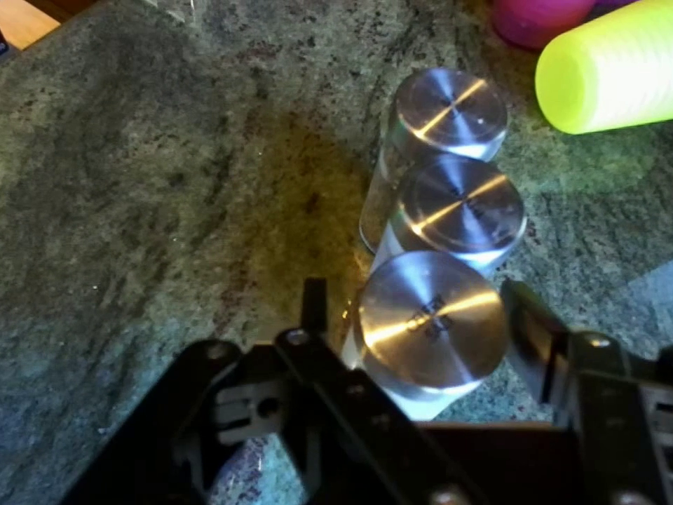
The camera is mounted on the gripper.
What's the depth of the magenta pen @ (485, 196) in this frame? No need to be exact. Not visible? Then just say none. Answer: none
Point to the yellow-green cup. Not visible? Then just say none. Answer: (644, 66)
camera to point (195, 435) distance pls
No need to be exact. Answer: 9 centimeters.
